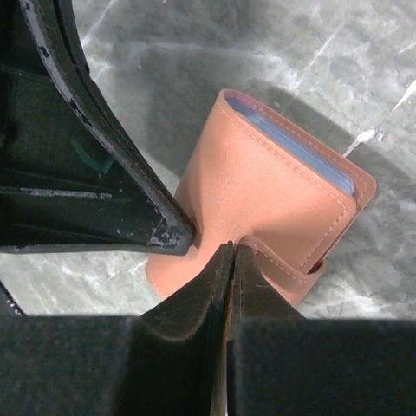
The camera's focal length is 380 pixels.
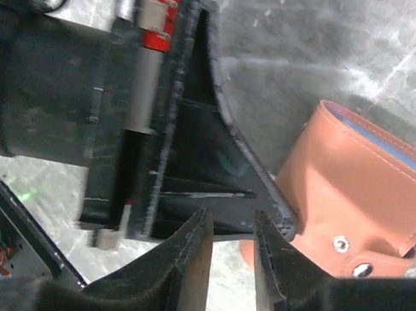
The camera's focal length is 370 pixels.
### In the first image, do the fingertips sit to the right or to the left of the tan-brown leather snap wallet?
left

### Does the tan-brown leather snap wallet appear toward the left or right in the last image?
right

